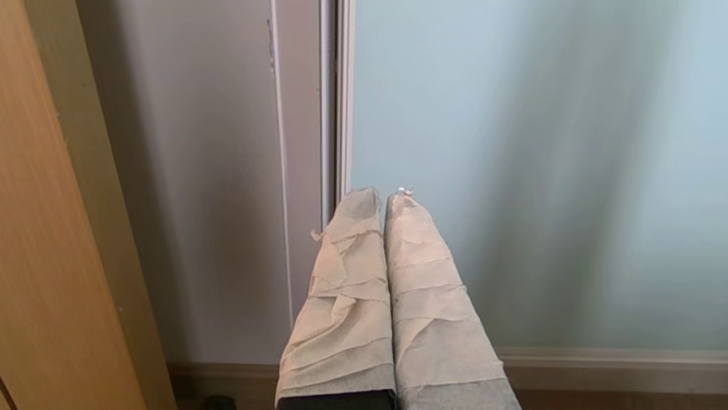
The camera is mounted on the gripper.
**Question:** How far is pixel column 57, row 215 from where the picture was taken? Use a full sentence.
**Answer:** Measured from the camera, pixel column 57, row 215 is 29.2 centimetres away.

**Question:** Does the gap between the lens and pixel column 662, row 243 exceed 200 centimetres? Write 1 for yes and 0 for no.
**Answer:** 0

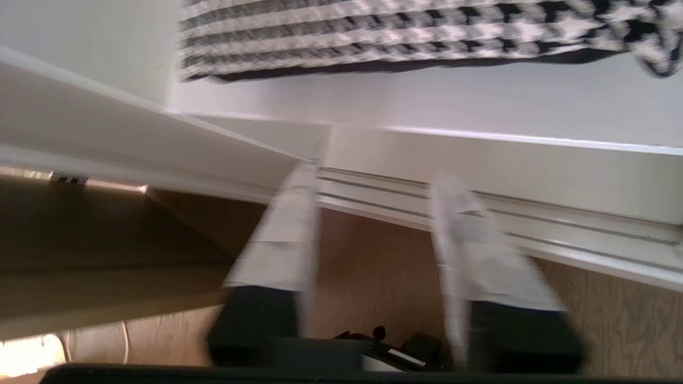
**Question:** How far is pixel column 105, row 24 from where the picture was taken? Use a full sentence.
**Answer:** Measured from the camera, pixel column 105, row 24 is 45.4 centimetres away.

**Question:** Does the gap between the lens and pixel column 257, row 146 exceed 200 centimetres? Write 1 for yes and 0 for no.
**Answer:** 0

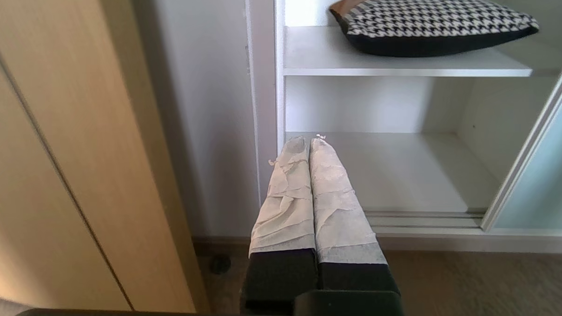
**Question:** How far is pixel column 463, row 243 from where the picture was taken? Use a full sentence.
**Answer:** Measured from the camera, pixel column 463, row 243 is 89.9 centimetres away.

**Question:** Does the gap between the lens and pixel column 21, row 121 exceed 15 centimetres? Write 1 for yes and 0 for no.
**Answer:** 1

